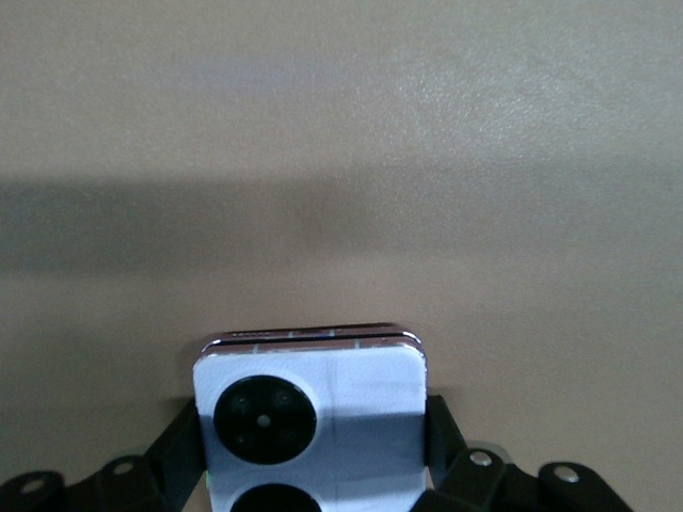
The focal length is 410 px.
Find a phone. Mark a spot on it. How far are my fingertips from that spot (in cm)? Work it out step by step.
Where the fingertips would meet: at (317, 407), depth ~ 16.4 cm
Phone: at (310, 416), depth ~ 12.8 cm
Ahead = object depth - fingertip depth = 12.8 - 16.4 = -3.6 cm
Right of the fingertips ~ 0.0 cm
Down from the fingertips ~ -1.0 cm
Distance = sqrt(ahead**2 + right**2 + down**2) = sqrt((-3.6)**2 + 0.0**2 + (-1.0)**2) = 3.7 cm
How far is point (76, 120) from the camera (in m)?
0.118
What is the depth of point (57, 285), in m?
0.128
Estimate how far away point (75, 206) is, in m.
0.123
